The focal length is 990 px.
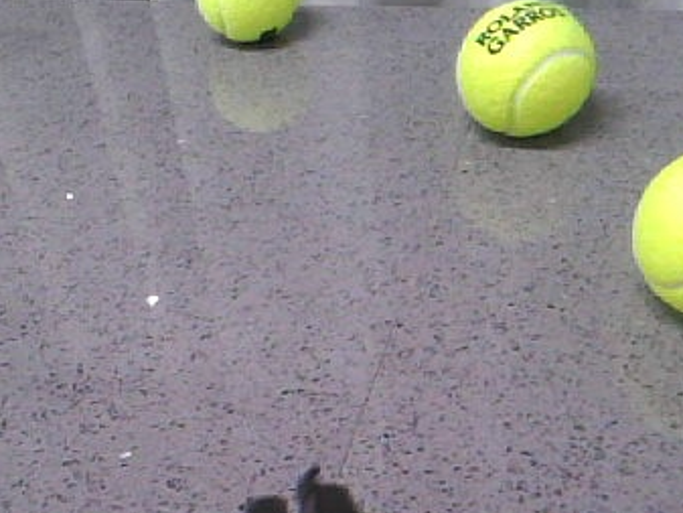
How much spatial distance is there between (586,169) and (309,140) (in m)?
0.14

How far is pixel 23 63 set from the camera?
2.142 feet

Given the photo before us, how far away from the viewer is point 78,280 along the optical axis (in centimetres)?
44.0

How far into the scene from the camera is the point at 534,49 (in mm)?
479

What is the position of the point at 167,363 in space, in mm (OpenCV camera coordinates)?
(-69, 42, 386)

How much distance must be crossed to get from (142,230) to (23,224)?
0.207 feet

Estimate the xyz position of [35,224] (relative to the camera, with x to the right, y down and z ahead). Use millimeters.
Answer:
(-150, -16, 483)

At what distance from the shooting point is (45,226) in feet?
1.58

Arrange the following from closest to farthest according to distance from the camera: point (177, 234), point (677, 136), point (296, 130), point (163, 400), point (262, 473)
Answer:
point (262, 473), point (163, 400), point (177, 234), point (677, 136), point (296, 130)

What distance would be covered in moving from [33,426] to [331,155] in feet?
0.73

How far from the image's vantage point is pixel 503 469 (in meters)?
0.33

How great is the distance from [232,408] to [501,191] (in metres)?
0.18

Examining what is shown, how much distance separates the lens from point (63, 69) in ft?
2.09

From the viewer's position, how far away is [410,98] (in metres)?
0.56

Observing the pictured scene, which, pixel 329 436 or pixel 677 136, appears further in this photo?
pixel 677 136

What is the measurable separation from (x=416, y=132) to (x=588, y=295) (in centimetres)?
16.1

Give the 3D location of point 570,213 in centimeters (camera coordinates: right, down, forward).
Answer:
(10.3, -1.9, 45.5)

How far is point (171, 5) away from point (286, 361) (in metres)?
0.41

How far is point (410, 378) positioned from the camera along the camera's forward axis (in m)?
0.37

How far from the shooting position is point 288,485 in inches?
12.98

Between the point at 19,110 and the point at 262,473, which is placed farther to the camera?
the point at 19,110

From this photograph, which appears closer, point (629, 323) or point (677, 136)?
point (629, 323)

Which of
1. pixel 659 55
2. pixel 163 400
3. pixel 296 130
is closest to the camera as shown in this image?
pixel 163 400
